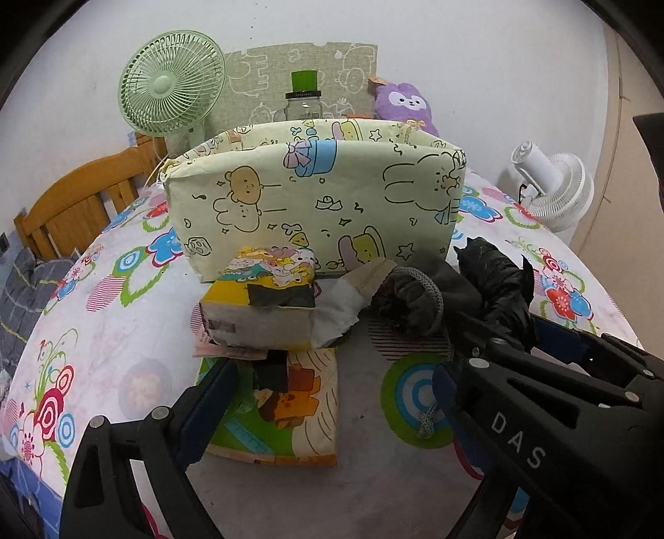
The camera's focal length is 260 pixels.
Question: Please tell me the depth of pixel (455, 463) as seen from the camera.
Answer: about 9.2 centimeters

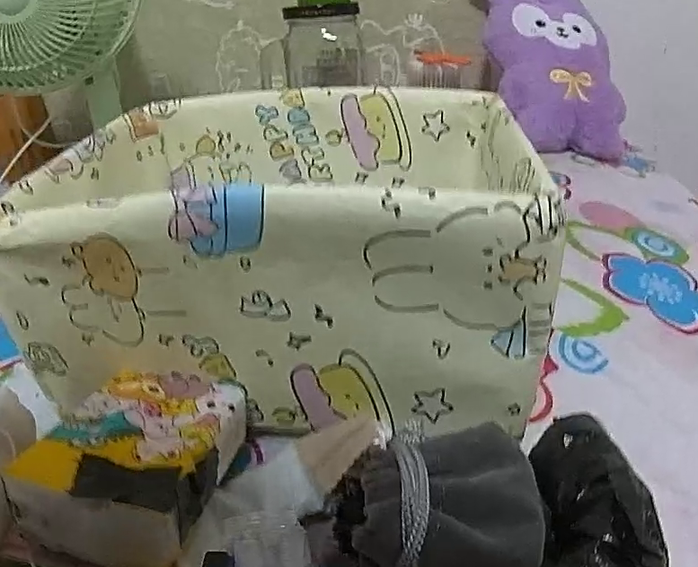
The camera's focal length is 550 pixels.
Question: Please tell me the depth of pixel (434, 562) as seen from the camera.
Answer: about 12.8 centimeters

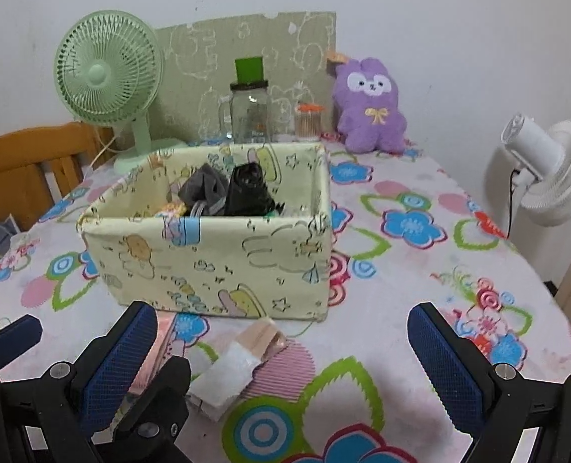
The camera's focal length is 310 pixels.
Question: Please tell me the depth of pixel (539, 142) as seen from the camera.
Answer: about 49.5 centimeters

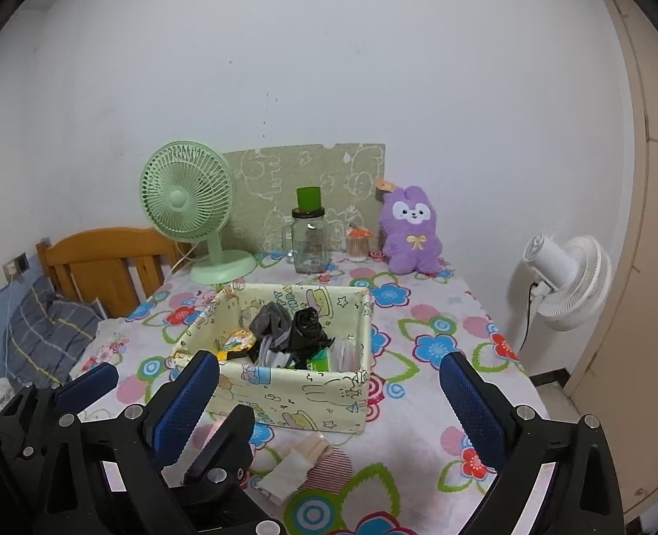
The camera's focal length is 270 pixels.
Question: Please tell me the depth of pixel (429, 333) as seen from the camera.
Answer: about 40.2 centimeters

